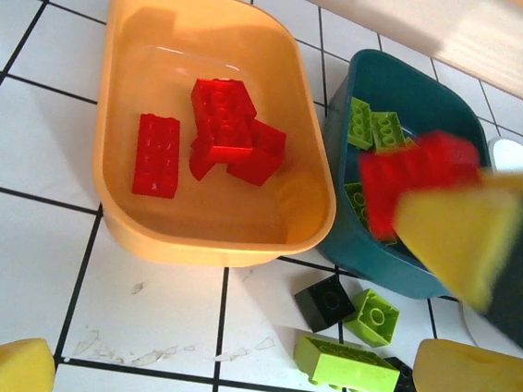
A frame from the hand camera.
By how much, and which way, is the teal container near (x=395, y=268) off to the side of the gripper?
Answer: right: 12.3 centimetres
How far in front of the end effector tip, along its axis, is the teal container near (x=395, y=268)?
Answer: around 16.0 centimetres
